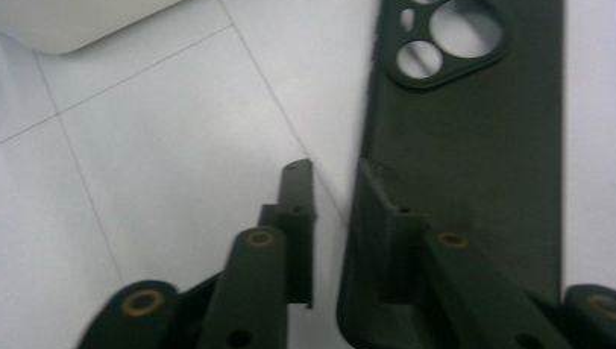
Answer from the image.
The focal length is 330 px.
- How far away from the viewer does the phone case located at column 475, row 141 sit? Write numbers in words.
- Thirteen centimetres
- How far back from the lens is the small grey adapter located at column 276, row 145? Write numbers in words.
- Can't see any small grey adapter
